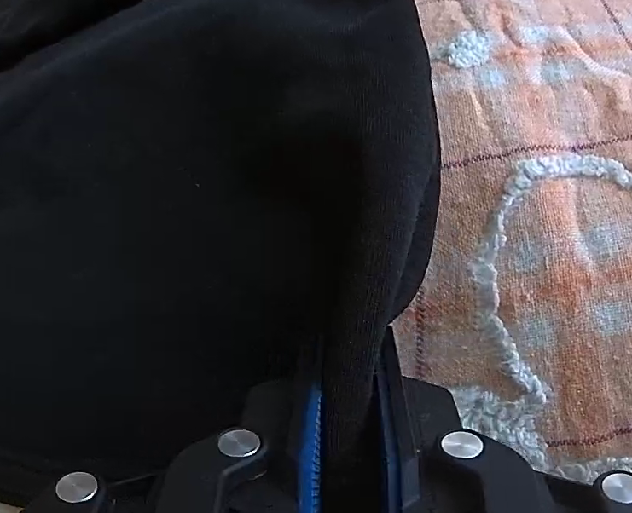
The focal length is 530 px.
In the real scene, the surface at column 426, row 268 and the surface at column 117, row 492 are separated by 3.4 inches, point to point.
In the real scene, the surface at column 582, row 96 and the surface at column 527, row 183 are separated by 1.5 inches, point to point.
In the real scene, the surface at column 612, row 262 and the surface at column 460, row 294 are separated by 1.6 inches, point to point.
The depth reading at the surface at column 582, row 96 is 5.3 inches.
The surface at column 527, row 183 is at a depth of 5.1 inches.
